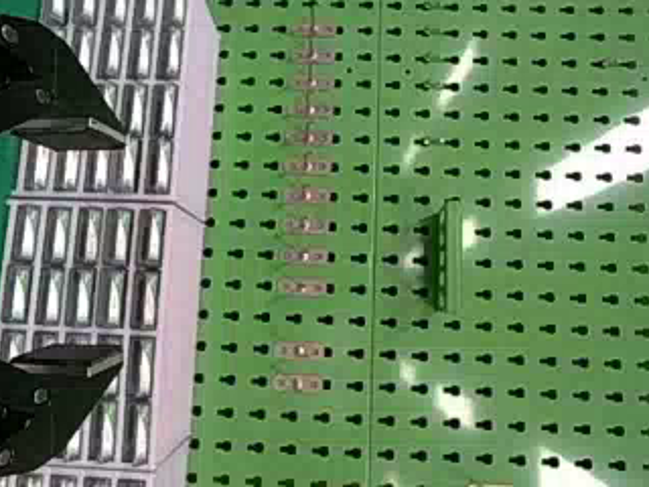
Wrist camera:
Taking depth into account, pixel column 455, row 311 and pixel column 272, row 70 are 49.8 centimetres apart.
Between pixel column 368, row 74 and pixel column 455, row 311, the one lying at greater depth is pixel column 368, row 74.
Pixel column 67, row 311 has a depth from the camera of 53.6 centimetres.
From the lens, pixel column 272, row 70 is about 75.4 centimetres away.
Looking through the camera, pixel column 280, row 76 is about 75.2 centimetres away.
The segment joining pixel column 110, row 327 and pixel column 382, row 414 has a length of 41.0 centimetres.
Relative to the camera, pixel column 382, row 414 sits at a depth of 66.9 centimetres.
Going straight from pixel column 280, row 76 to pixel column 368, row 74 covers 14.9 centimetres.
